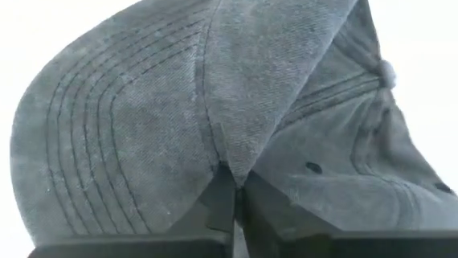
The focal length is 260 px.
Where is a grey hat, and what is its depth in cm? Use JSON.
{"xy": [233, 74], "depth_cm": 10.8}
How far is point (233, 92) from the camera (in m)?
0.106
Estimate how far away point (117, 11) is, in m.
0.122
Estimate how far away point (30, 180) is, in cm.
10.7
